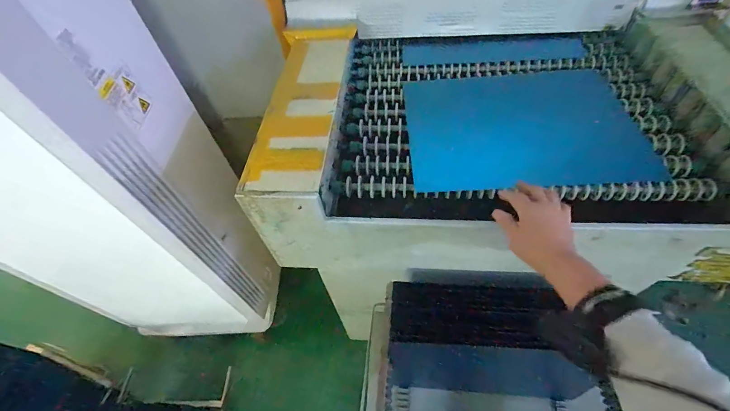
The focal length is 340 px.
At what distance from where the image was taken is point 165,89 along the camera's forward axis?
82.8cm

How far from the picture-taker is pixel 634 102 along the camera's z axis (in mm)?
752

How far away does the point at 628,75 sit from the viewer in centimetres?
81.5

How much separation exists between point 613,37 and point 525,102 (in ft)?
1.134

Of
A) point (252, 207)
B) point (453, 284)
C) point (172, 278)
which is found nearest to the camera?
point (252, 207)

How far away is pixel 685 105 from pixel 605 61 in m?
0.220

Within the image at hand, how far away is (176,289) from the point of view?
62.89 inches

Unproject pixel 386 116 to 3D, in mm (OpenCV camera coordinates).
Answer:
(51, -206, 776)

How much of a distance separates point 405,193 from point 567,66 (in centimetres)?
58.1

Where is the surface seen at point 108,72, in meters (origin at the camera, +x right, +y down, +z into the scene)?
(-0.497, -0.258, 0.653)

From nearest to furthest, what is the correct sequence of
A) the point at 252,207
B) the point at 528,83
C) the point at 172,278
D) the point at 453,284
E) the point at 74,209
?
the point at 252,207 < the point at 453,284 < the point at 528,83 < the point at 74,209 < the point at 172,278

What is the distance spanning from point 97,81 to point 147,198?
0.282 m

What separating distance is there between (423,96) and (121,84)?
25.61 inches

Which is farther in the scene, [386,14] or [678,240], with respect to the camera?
[386,14]

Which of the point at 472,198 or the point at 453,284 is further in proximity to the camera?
the point at 453,284

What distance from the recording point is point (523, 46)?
0.908m

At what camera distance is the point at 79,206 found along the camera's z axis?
134.2 centimetres

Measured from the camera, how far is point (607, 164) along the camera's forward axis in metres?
0.647

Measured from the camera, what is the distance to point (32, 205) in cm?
125.3

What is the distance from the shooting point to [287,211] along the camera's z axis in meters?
0.596

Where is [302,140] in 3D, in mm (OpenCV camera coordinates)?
(-120, -123, 643)

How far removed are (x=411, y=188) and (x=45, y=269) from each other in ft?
4.931
